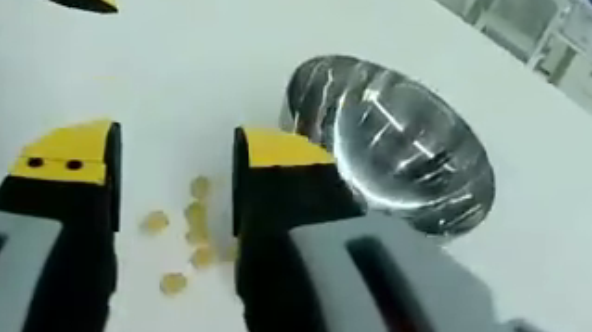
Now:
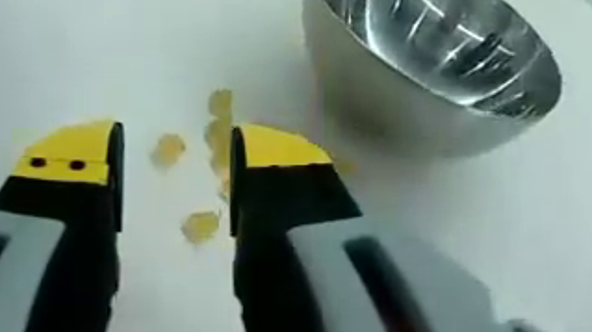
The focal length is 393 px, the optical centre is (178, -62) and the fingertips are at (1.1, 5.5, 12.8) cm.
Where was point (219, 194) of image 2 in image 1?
[191, 260]
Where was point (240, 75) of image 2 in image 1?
[220, 163]
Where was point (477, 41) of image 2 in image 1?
[427, 157]
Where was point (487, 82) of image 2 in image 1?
[430, 192]
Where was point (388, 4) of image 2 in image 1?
[356, 116]
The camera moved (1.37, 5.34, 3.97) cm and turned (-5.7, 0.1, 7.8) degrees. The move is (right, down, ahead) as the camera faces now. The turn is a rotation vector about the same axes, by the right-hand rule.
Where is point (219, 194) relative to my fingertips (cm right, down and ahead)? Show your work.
Match in image 1: (191, 260)
Lens distortion: too large to triangulate
Depth by eye: about 16.8 cm
Right of the camera: about 2.1 cm
Down from the camera: about 13.1 cm
From the fingertips = (right, down, depth) - fingertips = (2.1, 13.1, 16.8) - (1.1, 5.5, 12.8) = (1.0, 7.6, 4.0) cm
Between the fingers? no
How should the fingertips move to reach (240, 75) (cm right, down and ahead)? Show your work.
Match in image 1: (220, 163)
Lens distortion: too large to triangulate
Depth by eye: about 25.7 cm
Right of the camera: about 4.2 cm
Down from the camera: about 9.4 cm
From the fingertips = (right, down, depth) - fingertips = (4.2, 9.4, 25.7) - (1.1, 5.5, 12.8) = (3.1, 3.9, 12.9) cm
Between the fingers? no
